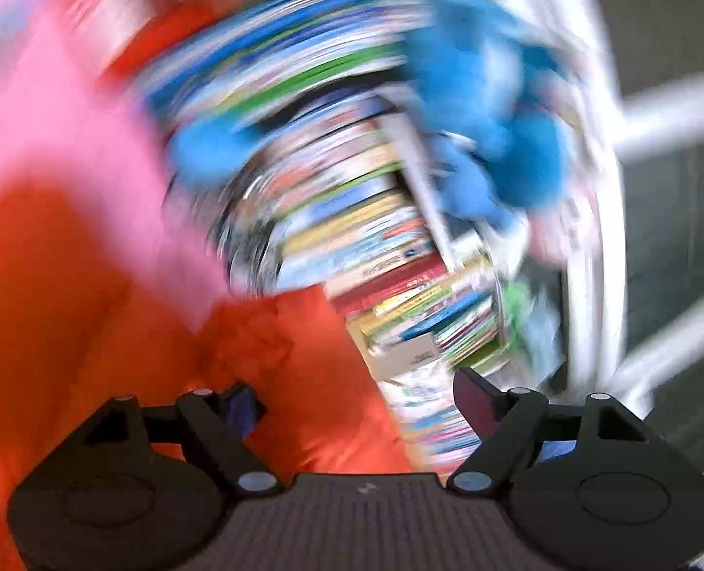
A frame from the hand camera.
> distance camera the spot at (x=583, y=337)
70.2 cm
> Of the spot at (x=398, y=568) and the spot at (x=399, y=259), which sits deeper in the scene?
The spot at (x=399, y=259)
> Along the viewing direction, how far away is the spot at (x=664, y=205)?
64.5 cm
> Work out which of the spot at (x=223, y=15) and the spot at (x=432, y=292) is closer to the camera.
The spot at (x=223, y=15)
